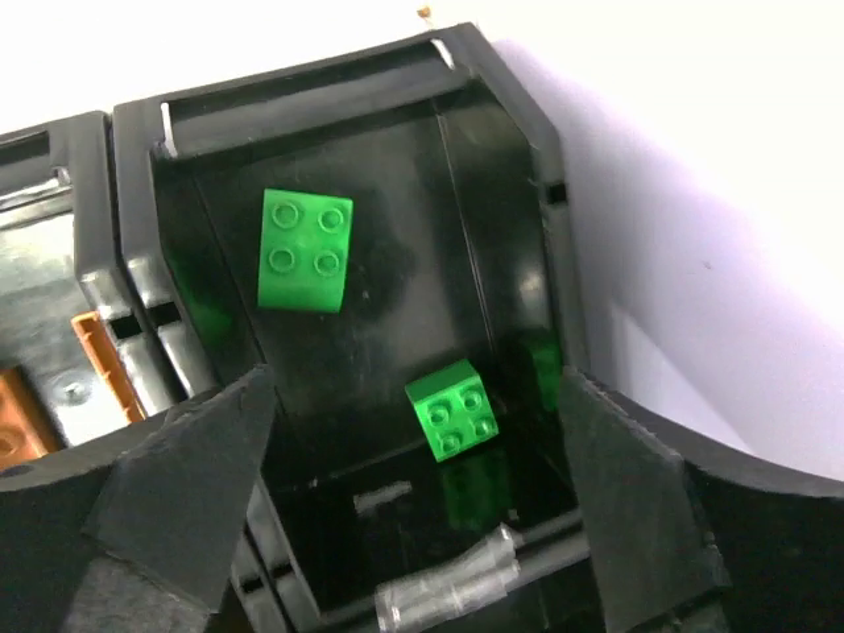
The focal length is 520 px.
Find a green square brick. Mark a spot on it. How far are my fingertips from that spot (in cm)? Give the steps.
Where the fingertips would meet: pixel (413, 378), depth ≈ 14.9 cm
Green square brick: pixel (306, 231), depth ≈ 19.1 cm
Forward = object depth − fingertip depth = 19.1 − 14.9 = 4.2 cm
Right of the fingertips ≈ -4.1 cm
Down from the fingertips ≈ -4.9 cm
Straight-line distance = √(forward² + right² + down²) = √(4.2² + (-4.1)² + (-4.9)²) = 7.6 cm
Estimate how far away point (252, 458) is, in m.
0.132
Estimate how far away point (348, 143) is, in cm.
20.2
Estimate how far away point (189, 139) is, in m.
0.151
